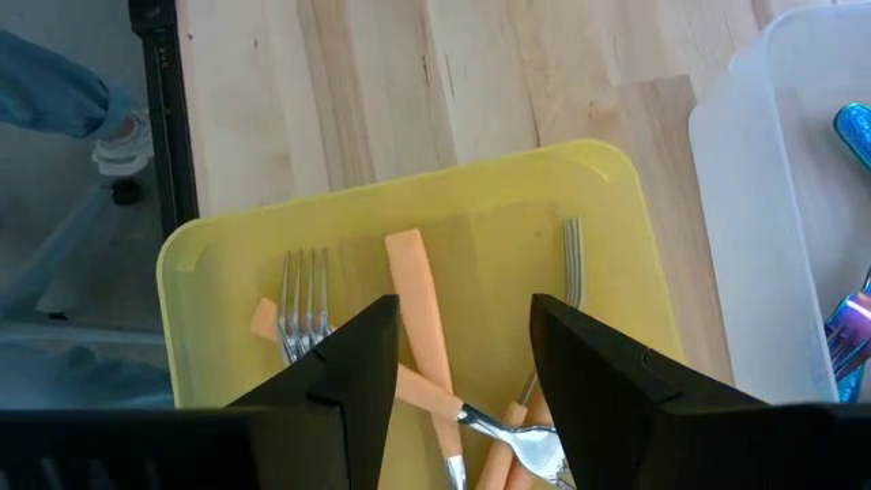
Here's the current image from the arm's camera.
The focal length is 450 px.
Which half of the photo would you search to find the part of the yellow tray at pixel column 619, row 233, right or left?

right

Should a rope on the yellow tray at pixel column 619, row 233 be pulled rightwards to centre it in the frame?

no

